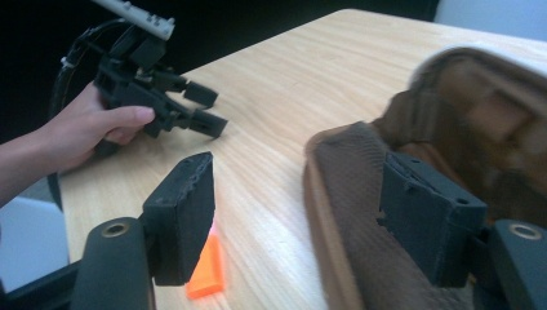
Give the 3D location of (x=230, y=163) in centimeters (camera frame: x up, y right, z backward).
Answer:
(-0.9, -4.4, -29.1)

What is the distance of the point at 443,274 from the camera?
0.231ft

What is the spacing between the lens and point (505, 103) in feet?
0.473

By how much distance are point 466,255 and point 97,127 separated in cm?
29.9

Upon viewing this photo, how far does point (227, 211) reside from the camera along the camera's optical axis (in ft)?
0.800

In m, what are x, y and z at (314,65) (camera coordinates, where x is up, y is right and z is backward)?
(0.138, 0.063, -0.432)

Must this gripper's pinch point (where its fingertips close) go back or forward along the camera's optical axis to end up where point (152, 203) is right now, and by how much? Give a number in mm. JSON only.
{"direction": "back", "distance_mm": 45}

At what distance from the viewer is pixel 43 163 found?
0.272 meters

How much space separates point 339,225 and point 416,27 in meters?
0.460

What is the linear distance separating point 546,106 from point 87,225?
1.093 feet

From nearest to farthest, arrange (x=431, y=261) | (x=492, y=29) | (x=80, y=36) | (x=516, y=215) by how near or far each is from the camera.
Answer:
(x=431, y=261), (x=516, y=215), (x=80, y=36), (x=492, y=29)

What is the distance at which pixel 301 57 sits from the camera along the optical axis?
461 mm

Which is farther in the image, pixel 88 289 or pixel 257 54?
pixel 257 54

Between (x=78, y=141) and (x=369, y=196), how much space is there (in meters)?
0.270

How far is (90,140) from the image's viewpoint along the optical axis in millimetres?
276

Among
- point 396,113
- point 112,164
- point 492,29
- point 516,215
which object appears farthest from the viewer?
point 492,29

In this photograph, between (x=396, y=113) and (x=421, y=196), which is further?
(x=396, y=113)

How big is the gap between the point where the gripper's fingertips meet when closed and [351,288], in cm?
7.4

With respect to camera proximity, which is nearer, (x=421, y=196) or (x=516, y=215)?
(x=421, y=196)

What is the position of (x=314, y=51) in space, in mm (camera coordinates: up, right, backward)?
(174, 69, -471)

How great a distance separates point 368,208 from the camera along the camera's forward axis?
169 mm

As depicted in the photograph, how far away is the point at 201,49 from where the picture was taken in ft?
1.833

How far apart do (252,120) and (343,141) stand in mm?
157

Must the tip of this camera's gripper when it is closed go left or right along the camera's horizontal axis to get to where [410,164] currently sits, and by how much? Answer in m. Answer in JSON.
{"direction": "right", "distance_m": 0.034}

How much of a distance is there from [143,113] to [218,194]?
4.18 inches

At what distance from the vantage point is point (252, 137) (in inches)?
12.52

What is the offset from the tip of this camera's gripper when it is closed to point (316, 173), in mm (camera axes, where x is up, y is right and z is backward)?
(-7, 23, -93)
